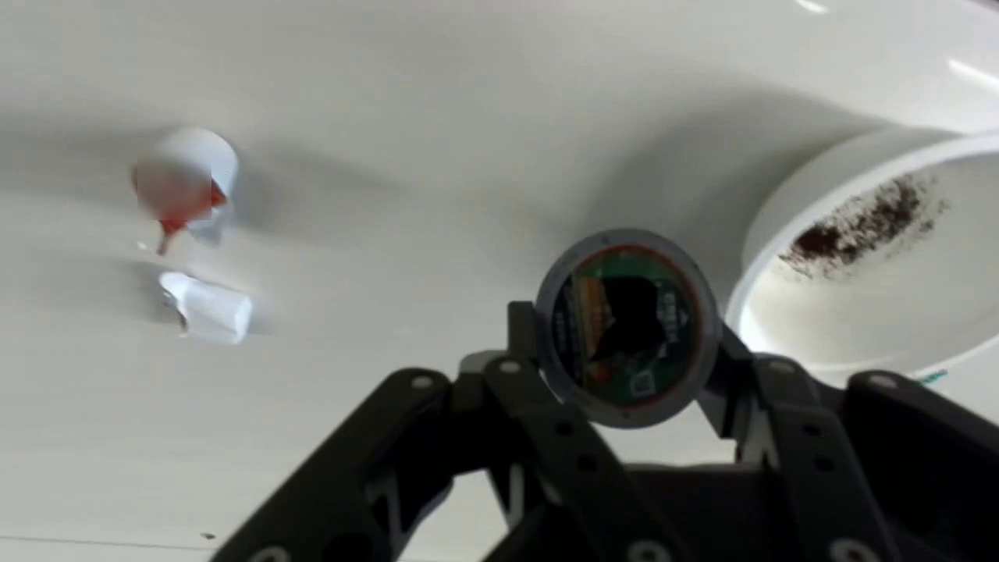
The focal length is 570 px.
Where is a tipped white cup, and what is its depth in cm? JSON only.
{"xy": [215, 311], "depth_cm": 28.5}
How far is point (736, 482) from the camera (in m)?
0.09
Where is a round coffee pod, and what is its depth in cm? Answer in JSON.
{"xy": [624, 390], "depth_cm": 14.5}
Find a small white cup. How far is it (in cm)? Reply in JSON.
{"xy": [211, 152], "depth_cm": 23.0}
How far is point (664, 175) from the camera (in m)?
0.26
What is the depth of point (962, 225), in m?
0.28
